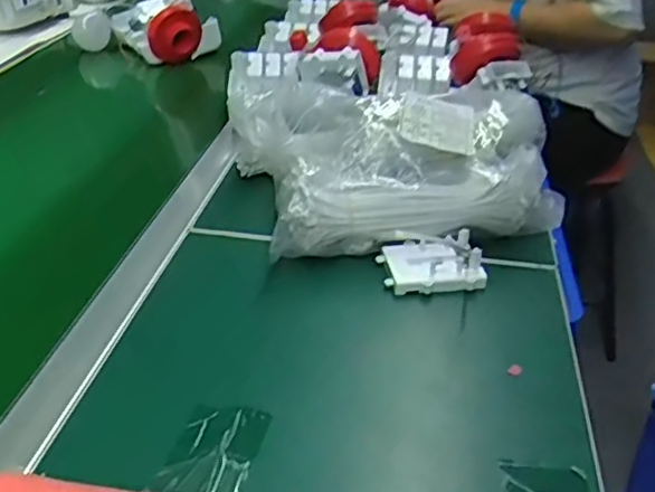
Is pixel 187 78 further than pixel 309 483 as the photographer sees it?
Yes

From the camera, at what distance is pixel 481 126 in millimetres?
697

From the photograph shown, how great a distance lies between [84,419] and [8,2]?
32.81 inches

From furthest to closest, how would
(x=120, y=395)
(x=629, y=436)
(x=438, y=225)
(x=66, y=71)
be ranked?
(x=629, y=436), (x=66, y=71), (x=120, y=395), (x=438, y=225)

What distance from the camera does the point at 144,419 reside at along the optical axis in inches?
32.34

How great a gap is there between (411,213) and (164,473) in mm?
307

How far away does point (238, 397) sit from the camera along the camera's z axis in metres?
0.767

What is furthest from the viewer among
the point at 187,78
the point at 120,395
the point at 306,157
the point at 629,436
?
the point at 629,436

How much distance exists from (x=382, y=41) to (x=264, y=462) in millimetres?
615

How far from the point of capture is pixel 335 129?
26.86 inches

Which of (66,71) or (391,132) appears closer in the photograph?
(391,132)

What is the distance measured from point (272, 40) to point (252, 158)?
1.221 ft

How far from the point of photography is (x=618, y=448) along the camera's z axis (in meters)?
1.584

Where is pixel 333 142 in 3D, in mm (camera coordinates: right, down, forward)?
(6, -101, 675)

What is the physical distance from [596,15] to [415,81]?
0.471 meters

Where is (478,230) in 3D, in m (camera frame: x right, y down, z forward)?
(0.140, -0.014, 0.640)

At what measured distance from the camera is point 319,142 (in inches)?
27.34

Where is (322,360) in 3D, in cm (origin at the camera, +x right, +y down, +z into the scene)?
(-0.5, 11.5, 69.4)

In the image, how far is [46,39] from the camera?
1.177 m

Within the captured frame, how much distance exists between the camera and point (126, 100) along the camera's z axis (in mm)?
1235

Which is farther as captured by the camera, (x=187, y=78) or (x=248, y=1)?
(x=248, y=1)

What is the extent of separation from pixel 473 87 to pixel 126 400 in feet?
1.894

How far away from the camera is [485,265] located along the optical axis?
24.16 inches
